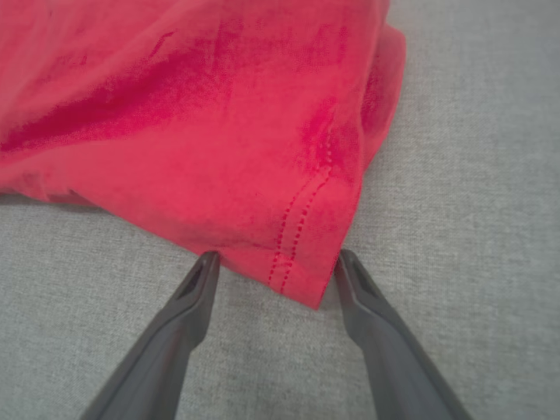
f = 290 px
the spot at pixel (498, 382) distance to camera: 8 cm
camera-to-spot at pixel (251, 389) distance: 9 cm
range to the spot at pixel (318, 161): 11 cm
